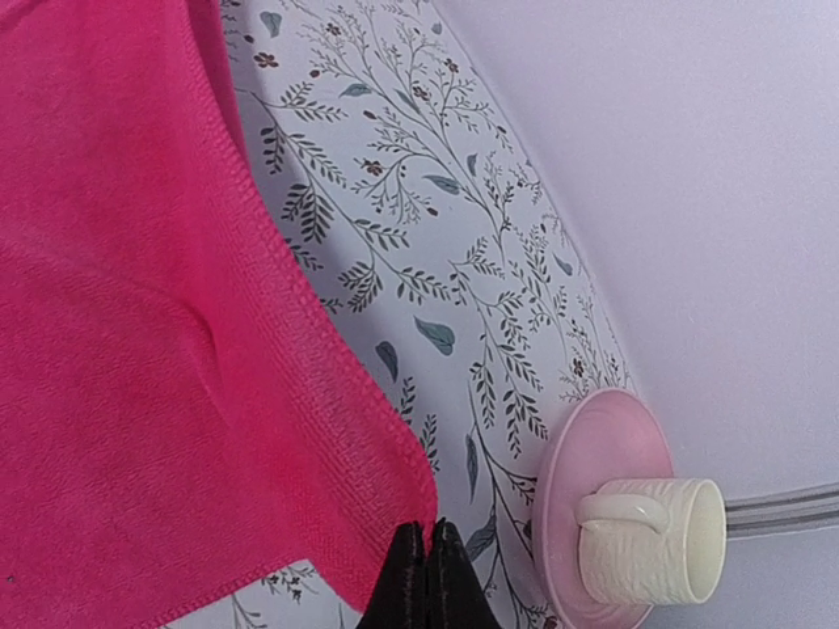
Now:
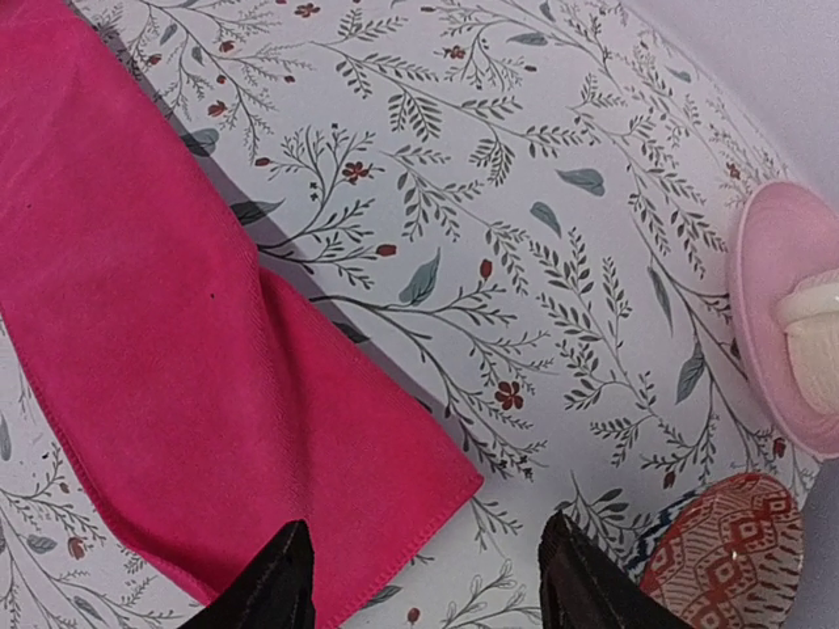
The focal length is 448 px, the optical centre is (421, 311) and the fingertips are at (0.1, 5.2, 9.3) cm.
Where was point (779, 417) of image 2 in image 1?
[555, 598]
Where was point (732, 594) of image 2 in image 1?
out of view
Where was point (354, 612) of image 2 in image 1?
out of view
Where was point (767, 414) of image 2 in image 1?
[545, 593]
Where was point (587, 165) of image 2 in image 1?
[445, 322]
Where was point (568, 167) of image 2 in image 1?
[427, 318]
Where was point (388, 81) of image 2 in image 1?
[300, 167]
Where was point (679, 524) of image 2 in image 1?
out of view
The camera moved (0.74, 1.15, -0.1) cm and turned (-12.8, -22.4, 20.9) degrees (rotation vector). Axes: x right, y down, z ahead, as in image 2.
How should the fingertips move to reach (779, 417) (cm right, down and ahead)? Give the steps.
Match in image 1: (555, 598)
Lens distortion: too large to triangulate
Depth by eye ≈ 19.5 cm
Right of the camera ≈ 20.6 cm
Down from the camera ≈ 6.1 cm
From the fingertips = (right, down, depth) - fingertips = (20.6, 6.1, 19.5) - (0.1, 5.2, 9.3) = (20.5, 0.9, 10.2) cm
Between the fingers? no
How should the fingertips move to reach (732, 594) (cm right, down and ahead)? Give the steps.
Match in image 1: out of view, so can't triangulate
Depth by eye ≈ 17.2 cm
Right of the camera ≈ 17.3 cm
Down from the camera ≈ 15.7 cm
From the fingertips = (right, down, depth) - fingertips = (17.3, 15.7, 17.2) - (0.1, 5.2, 9.3) = (17.2, 10.5, 7.9) cm
Between the fingers? no
